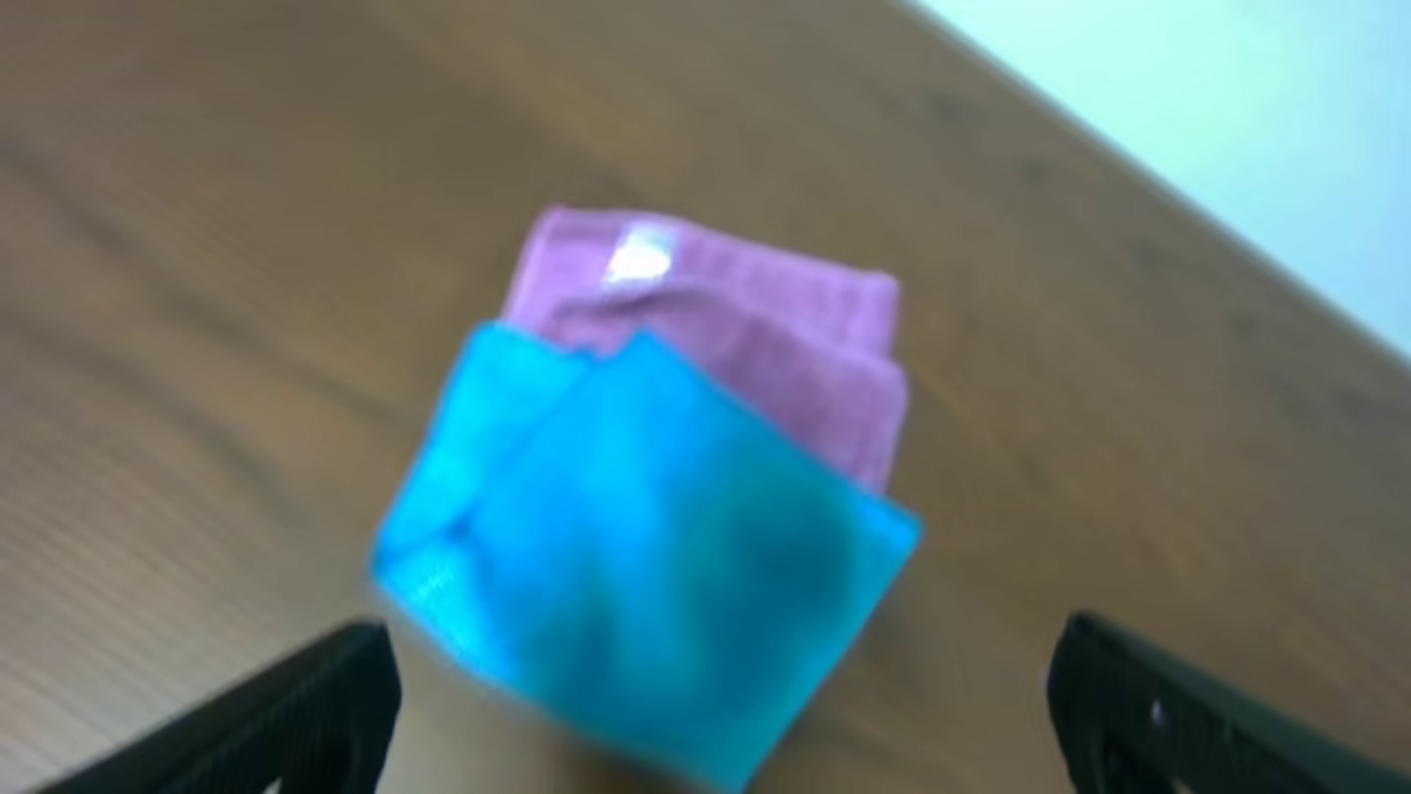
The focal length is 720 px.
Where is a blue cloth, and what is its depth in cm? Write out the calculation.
Position in the image: (649, 565)
Opposite edges: (437, 421), (823, 678)
Span in the image = sqrt((823 - 437)^2 + (678 - 421)^2) = 464 px
True span ≈ 16.2 cm
Distance from the camera = focal length * true span / span in the image = 720 * 16.2 / 464 = 25.1 cm
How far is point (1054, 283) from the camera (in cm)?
49.0
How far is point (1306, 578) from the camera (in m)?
0.448
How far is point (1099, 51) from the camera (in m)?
0.550
